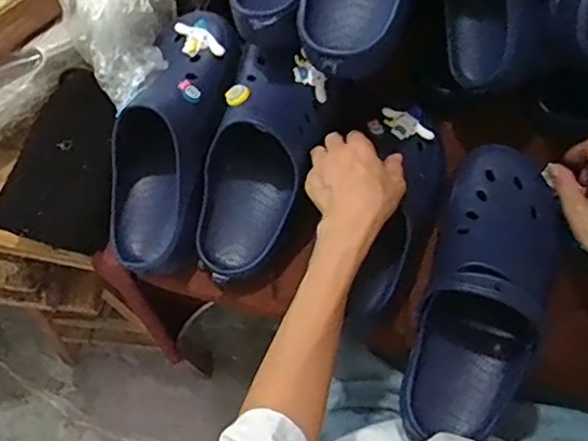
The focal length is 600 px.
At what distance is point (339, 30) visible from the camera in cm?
55.5

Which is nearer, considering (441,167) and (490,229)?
(490,229)

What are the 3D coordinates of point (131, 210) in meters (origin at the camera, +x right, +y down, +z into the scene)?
(-0.173, -0.011, 0.645)

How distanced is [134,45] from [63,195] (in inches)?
6.84

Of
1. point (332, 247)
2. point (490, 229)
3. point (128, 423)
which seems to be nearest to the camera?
point (332, 247)

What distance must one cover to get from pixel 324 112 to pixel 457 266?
208 millimetres

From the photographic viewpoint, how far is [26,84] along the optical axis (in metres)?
0.66

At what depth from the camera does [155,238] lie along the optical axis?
631 millimetres

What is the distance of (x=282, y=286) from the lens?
2.093 feet

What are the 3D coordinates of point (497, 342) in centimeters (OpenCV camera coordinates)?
(20.1, 12.1, 59.8)

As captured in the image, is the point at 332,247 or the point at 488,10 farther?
the point at 488,10

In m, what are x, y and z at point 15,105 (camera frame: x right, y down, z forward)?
(-0.295, -0.122, 0.641)

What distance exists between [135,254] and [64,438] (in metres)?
0.80

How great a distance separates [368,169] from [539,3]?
0.25m

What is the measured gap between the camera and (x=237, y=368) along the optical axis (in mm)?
1264

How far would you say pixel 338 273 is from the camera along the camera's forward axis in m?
0.49

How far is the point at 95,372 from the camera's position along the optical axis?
127.3cm

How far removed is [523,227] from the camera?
595 mm

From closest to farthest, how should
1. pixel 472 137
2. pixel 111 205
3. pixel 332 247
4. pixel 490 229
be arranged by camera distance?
1. pixel 332 247
2. pixel 490 229
3. pixel 111 205
4. pixel 472 137

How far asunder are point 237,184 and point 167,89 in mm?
121

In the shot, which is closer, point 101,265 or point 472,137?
point 101,265

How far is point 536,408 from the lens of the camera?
0.68 metres

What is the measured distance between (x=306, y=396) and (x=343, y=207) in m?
0.16
